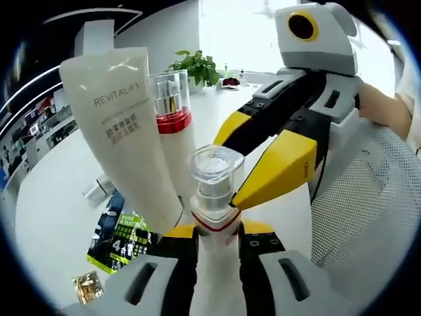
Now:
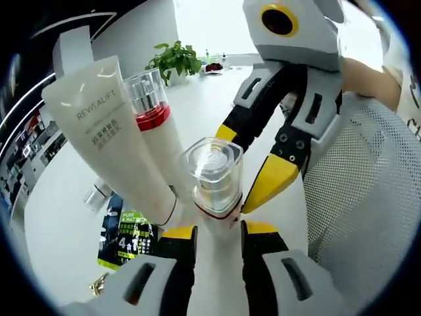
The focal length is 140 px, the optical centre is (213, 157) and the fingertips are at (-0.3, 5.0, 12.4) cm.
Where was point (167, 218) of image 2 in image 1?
[172, 228]
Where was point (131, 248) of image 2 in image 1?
[125, 252]
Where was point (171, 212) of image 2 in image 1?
[176, 223]
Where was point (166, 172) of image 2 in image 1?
[178, 183]
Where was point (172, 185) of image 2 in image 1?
[181, 196]
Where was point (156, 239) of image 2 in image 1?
[155, 245]
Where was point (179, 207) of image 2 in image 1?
[183, 218]
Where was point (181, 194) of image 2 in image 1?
[186, 205]
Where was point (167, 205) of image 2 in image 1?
[174, 215]
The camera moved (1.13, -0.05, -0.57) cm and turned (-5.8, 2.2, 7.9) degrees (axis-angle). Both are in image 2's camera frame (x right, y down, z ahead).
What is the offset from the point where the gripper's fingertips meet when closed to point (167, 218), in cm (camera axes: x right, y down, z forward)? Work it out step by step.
Same point in image 1: (172, 228)
Lens distortion: noticeable, but triangulation still works here
With the camera's turn undone = (172, 228) rotated by (5.8, -2.2, -7.9) degrees = (177, 217)
Disparity in x = 177 − 167 = 10 px
Pixels from centre = 177 − 213 = -36 px
Depth = (focal length × move right − pixels from centre × move ahead) / disparity = (140 × 1.13 − (-36) × (-0.57)) / 10 = (158.2 − 20.52) / 10 = 137.68 / 10 = 13.8 cm
Right of the camera ≈ -5.1 cm
Down from the camera ≈ 6.7 cm
Offset = (right, down, depth) − fingertips = (-5.1, 6.7, 13.8) − (-0.3, 5.0, 12.4) = (-4.8, 1.7, 1.4) cm
Between the fingers? maybe
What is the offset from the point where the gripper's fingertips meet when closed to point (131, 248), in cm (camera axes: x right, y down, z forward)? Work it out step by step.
Same point in image 1: (125, 252)
Lens distortion: too large to triangulate
Depth by eye ≈ 13.0 cm
Right of the camera ≈ -10.9 cm
Down from the camera ≈ 12.0 cm
Offset = (right, down, depth) − fingertips = (-10.9, 12.0, 13.0) − (-0.3, 5.0, 12.4) = (-10.6, 7.0, 0.6) cm
Between the fingers? no
